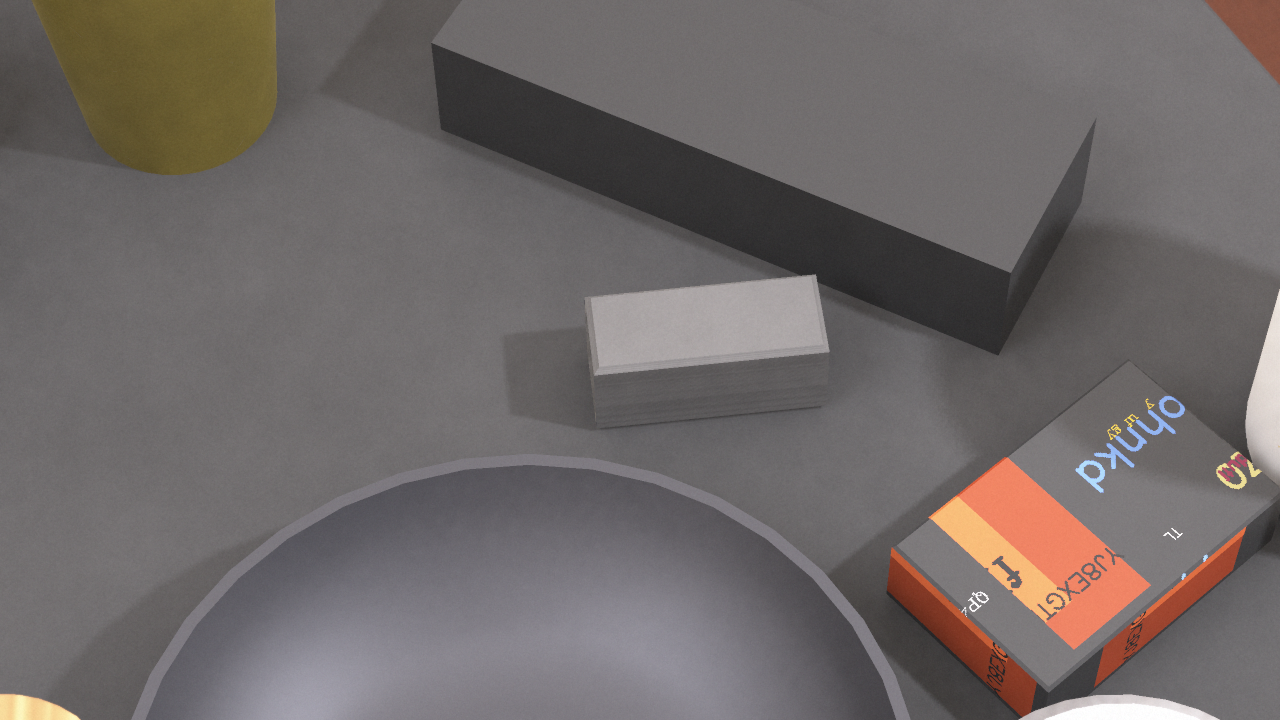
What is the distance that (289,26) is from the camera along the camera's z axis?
2.612ft

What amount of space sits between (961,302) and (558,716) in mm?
145

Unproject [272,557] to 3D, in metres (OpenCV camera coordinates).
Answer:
(-0.083, 0.045, 0.666)

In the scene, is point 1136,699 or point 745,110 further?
point 745,110

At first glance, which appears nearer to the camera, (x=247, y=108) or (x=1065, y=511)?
(x=1065, y=511)

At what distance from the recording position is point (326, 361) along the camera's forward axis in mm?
735

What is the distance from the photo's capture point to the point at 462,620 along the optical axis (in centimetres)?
68.2

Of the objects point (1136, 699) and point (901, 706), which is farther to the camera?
point (901, 706)

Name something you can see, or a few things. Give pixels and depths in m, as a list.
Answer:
- box (1083, 543): 0.675 m

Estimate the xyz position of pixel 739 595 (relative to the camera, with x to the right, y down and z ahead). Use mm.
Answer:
(23, 54, 671)

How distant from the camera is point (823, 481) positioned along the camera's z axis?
2.338 ft

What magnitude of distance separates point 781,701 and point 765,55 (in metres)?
0.172

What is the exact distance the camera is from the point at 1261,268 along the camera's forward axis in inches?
29.38

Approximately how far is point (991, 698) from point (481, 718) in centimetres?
11.7

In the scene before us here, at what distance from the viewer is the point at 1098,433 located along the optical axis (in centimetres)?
69.2

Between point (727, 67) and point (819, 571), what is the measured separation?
0.479ft

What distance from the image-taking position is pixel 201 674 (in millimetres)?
656

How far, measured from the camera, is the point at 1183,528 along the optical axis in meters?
0.677
